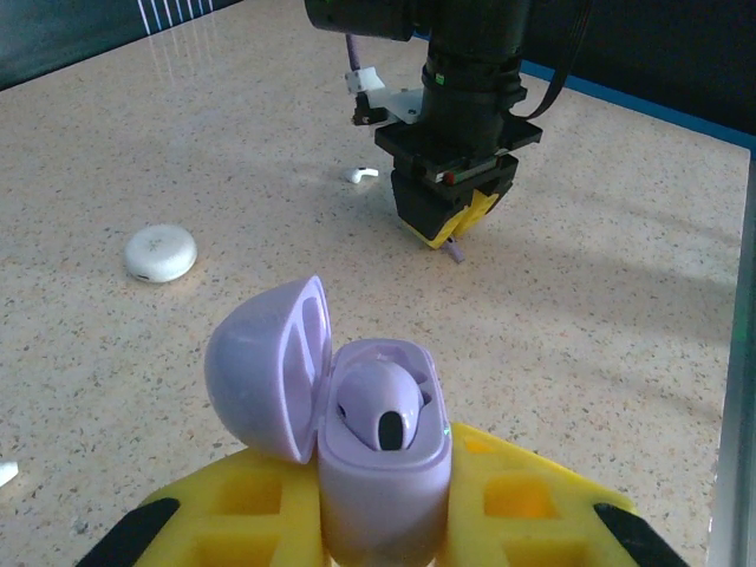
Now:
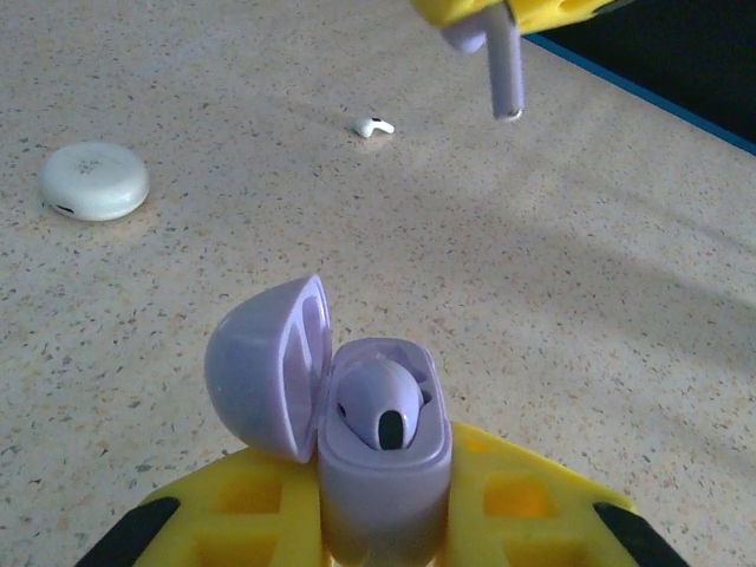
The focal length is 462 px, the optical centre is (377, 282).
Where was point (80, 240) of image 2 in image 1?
[155, 297]
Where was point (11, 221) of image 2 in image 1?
[108, 290]
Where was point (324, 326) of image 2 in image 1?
moved
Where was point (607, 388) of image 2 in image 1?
[556, 360]
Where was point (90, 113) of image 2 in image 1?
[147, 200]
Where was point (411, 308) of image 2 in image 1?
[397, 317]
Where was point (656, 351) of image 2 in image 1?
[600, 327]
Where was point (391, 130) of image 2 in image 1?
[376, 173]
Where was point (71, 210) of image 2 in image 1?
[147, 277]
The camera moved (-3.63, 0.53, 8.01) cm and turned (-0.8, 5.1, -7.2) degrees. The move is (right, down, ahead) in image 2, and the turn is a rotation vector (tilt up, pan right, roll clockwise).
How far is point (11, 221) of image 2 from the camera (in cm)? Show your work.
Same point in image 1: (108, 290)
Lens distortion: small
Corrected for the turn = (108, 290) rotated by (0.8, -5.1, 7.2) degrees = (51, 245)
Shift in x = 51 − 11 = 40 px
Pixels from centre = 51 − 377 = -326 px
Depth = (focal length × move right − pixels from centre × move ahead) ÷ shift = (462 × (-3.63) − (-326) × 8.01) ÷ 40 = (-1677.06 − (-2611.26)) ÷ 40 = 934.2 ÷ 40 = 23.4 cm
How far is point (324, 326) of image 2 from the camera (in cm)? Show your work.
Same point in image 1: it moved, so can't triangulate
Depth ≈ 9.7 cm
